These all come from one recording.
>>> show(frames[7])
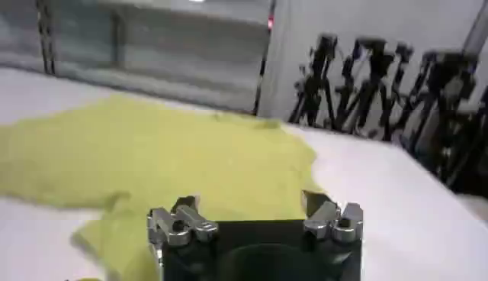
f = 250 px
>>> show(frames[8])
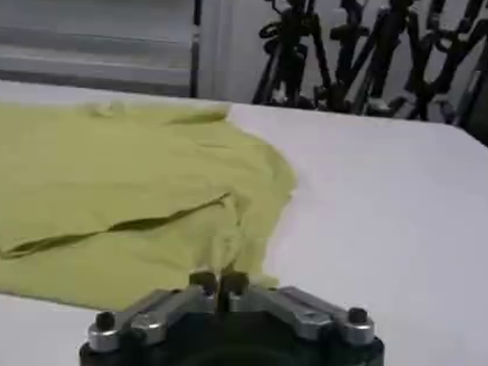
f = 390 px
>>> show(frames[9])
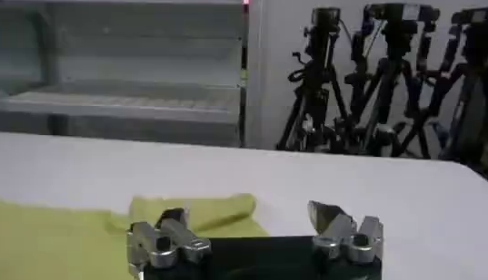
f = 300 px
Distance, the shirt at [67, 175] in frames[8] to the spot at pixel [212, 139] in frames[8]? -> 16.1 centimeters
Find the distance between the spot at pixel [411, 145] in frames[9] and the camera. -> 132.4 centimeters
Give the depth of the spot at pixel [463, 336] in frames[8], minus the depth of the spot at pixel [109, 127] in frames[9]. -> -121.7 centimeters
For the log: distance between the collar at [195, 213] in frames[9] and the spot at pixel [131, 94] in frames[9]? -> 97.5 centimeters
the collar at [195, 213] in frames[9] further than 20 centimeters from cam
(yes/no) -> yes
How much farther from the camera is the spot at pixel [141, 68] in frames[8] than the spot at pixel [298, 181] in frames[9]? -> 54.4 centimeters
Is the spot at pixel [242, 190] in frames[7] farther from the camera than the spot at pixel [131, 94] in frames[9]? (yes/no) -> no
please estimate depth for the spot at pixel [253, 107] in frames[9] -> 144.2 centimeters
